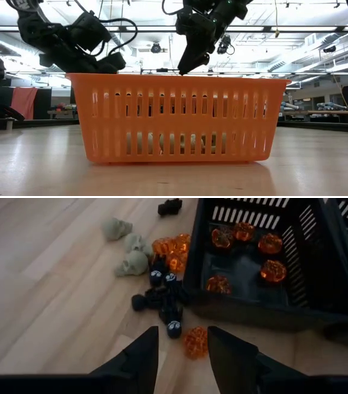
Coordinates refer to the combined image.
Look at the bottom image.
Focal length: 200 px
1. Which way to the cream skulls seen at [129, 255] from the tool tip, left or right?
left
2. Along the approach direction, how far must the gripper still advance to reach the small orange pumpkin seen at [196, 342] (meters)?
about 0.037 m
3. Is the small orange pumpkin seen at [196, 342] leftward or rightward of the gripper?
right
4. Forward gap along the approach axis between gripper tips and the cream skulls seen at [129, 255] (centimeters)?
about 9.0 cm
